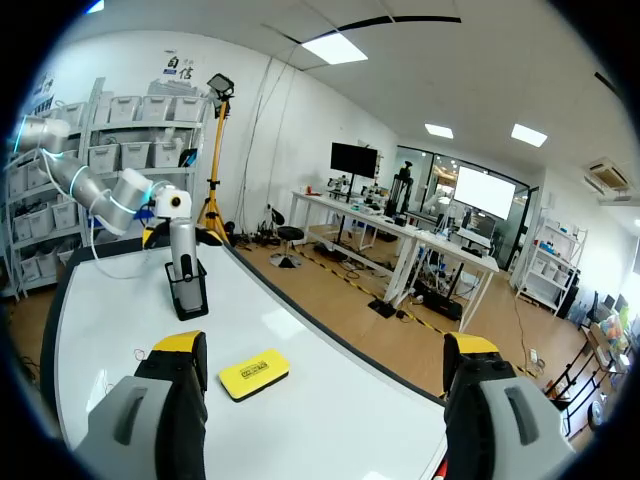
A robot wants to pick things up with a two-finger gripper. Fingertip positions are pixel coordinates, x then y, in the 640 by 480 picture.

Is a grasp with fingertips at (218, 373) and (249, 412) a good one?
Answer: No

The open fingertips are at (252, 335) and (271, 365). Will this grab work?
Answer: No

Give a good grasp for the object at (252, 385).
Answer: [[244, 359], [279, 392]]

